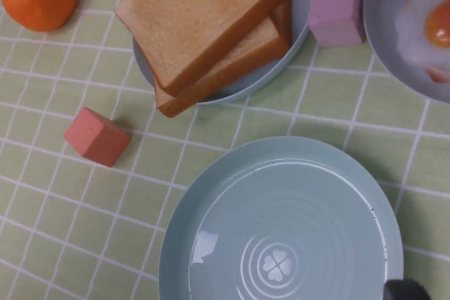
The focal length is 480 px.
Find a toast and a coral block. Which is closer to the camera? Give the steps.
Toast: pixel (262, 46), depth ~ 36.2 cm
Coral block: pixel (95, 136), depth ~ 42.2 cm
Depths: 36.2 < 42.2
Answer: toast
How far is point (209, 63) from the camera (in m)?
0.373
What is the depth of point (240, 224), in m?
0.373
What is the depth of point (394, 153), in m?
0.335
